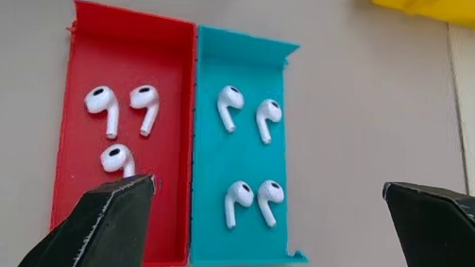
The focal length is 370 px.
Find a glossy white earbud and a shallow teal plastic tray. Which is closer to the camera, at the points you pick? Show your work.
Glossy white earbud: pixel (100, 100), depth ~ 22.0 cm
Shallow teal plastic tray: pixel (246, 62), depth ~ 27.1 cm
Comparison: 22.0 < 27.1
Closer to the camera: glossy white earbud
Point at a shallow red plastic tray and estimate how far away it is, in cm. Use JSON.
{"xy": [123, 49], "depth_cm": 24.2}
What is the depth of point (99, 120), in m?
0.229
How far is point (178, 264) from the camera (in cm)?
20.0
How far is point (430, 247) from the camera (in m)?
0.082
